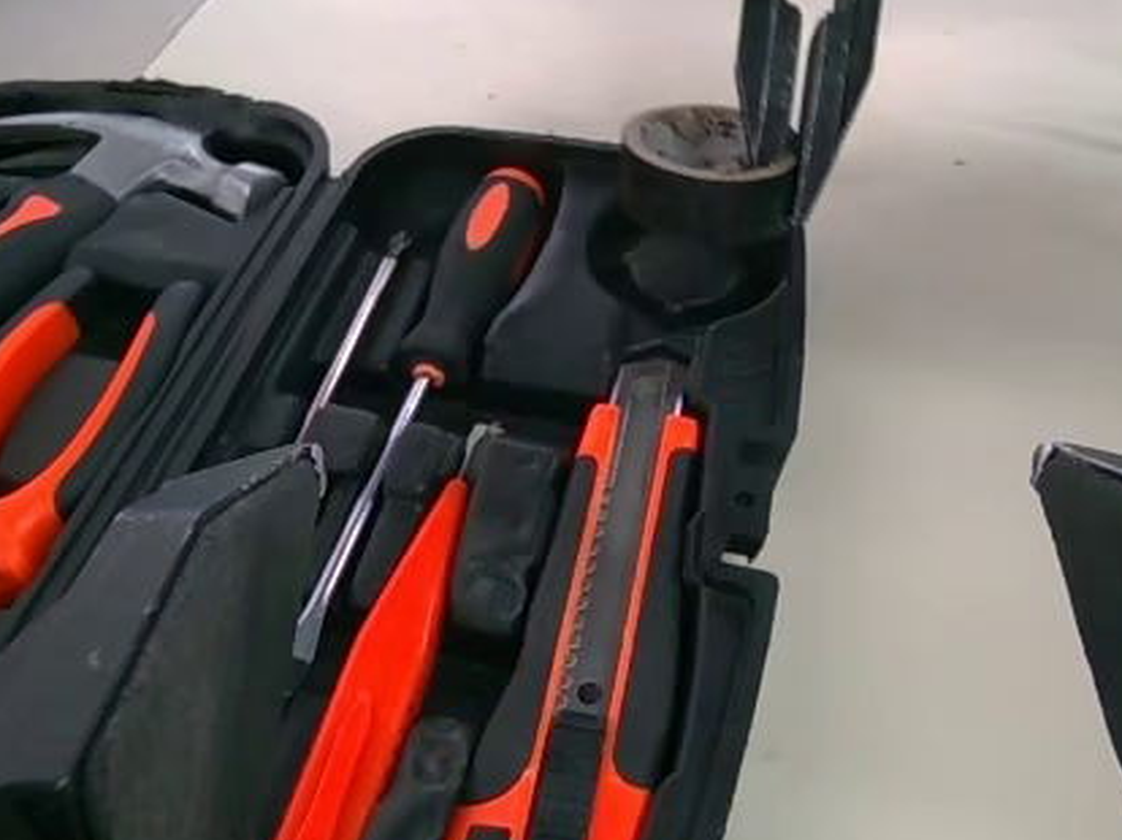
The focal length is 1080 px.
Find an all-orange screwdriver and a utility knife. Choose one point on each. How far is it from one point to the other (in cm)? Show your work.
All-orange screwdriver: pixel (367, 700), depth ≈ 22.3 cm
Utility knife: pixel (597, 643), depth ≈ 23.2 cm
Gap in the image plane ≈ 4.9 cm
Depth gap = 23.2 - 22.3 = 0.9 cm
Straight-line distance = √(gap in the image plane² + depth gap²) = √(4.9² + 0.9²) = 5.0 cm
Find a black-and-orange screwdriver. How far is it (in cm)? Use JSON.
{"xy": [467, 275], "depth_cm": 29.8}
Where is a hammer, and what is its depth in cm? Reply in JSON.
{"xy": [85, 169], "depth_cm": 33.2}
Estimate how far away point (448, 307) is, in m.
0.291
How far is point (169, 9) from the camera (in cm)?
43.7
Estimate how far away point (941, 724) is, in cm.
24.3
